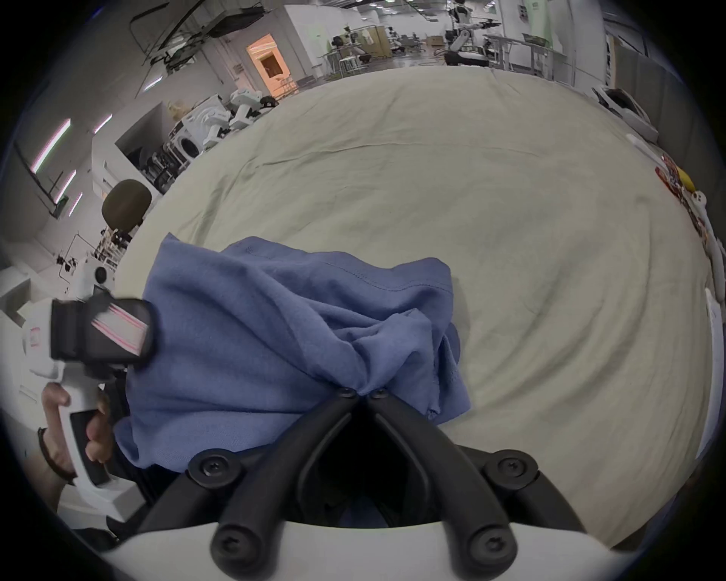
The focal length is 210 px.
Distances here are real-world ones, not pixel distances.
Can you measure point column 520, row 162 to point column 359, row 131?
19.9 cm
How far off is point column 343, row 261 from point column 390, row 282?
3.5 cm
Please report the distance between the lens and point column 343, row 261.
13.6 cm
